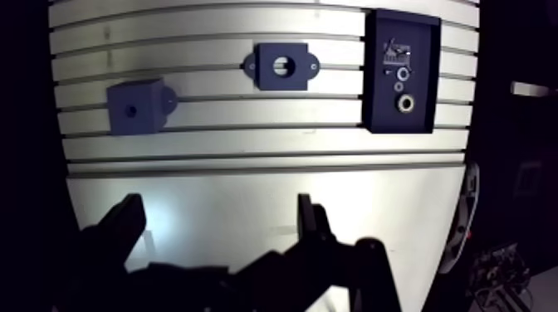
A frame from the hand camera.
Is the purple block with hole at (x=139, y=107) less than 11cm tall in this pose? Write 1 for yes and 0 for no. 1
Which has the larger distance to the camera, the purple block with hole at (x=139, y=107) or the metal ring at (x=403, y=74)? the metal ring
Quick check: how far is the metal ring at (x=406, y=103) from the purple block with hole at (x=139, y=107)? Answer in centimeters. 43.8cm
